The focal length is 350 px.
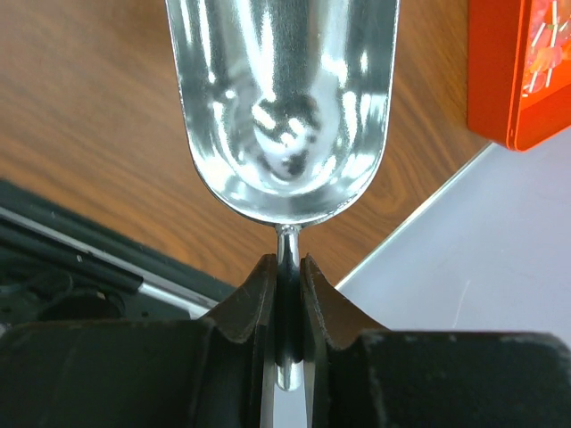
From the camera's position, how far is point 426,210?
45.3cm

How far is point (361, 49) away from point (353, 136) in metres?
0.025

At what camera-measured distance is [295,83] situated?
9.9cm

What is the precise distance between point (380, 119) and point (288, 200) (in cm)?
3.8

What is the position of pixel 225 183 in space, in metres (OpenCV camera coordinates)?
(-0.021, -0.011, 0.110)

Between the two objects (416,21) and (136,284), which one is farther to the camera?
(136,284)

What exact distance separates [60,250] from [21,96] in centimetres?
12.3

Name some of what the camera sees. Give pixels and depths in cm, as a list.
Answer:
- scoop (284, 98): 10.1 cm

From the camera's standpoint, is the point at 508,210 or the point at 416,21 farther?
the point at 508,210

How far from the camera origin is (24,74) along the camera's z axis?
21.4 cm

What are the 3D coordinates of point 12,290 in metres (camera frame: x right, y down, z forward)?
(-0.217, 0.055, 0.268)

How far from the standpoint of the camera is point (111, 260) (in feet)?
1.038

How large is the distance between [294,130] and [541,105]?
0.406 meters

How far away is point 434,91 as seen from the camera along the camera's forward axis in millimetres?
334

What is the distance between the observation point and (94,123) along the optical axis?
0.798ft

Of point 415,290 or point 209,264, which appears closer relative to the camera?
point 209,264

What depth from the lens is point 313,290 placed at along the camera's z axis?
99mm

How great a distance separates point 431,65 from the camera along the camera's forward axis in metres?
0.317
